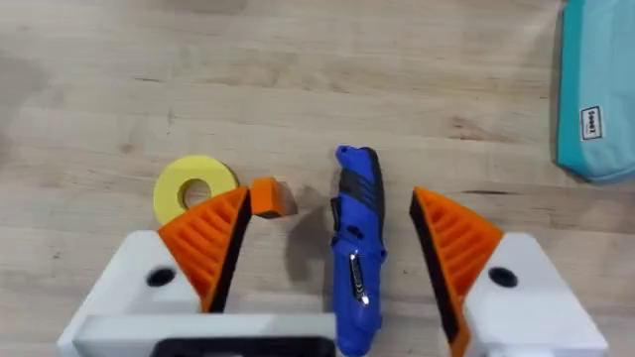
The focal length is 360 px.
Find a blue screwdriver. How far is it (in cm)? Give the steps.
Pixel: (357, 249)
Edge pixels: (332, 251), (385, 250)
Apparent size = sqrt((385 - 332)^2 + (251 - 250)^2) = 53 px
True size: about 5.3 cm
Distance = focal length * true size / apparent size = 360 * 5.3 / 53 = 36.0 cm
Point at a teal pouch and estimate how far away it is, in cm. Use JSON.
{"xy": [595, 90], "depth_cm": 36.8}
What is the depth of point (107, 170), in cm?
40.9
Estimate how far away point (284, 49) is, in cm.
43.3
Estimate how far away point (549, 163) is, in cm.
40.5
